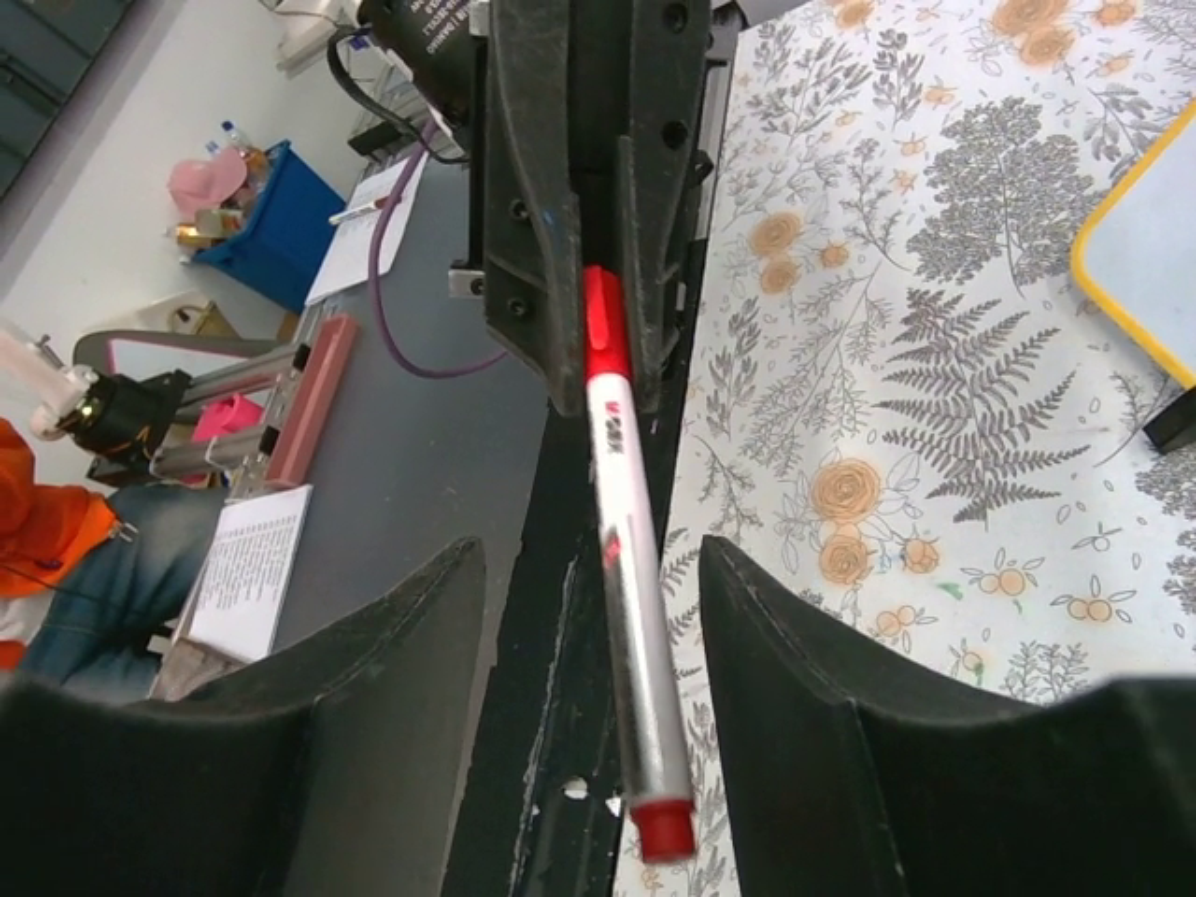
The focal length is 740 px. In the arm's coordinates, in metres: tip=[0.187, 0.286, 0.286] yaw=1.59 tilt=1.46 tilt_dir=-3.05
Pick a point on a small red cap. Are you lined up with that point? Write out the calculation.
Small red cap: pixel (662, 821)
Where the gripper would land if lowered vertically: (905, 760)
Error right in the picture ≈ 0.017 m, after correcting for the viewing angle (in raw pixels, the point is left of the landing spot)
Error up in the picture ≈ -0.051 m
Picture right, in the arm's axes = (cos(yaw), sin(yaw)) = (cos(1.59), sin(1.59)) = (-0.019, 1.000)
Picture up, in the arm's axes = (-sin(yaw), cos(yaw)) = (-1.000, -0.019)
Move = error right * picture right + error up * picture up = 0.017 * (-0.019, 1.000) + (-0.051) * (-1.000, -0.019) = (0.051, 0.018) m
Goal = tip + move = (0.187, 0.286) + (0.051, 0.018) = (0.238, 0.304) m
Length of the move = sqrt(0.051^2 + 0.018^2) = 0.054 m
Lined up (within 0.02 m)? 0.054 >= 0.02, so no
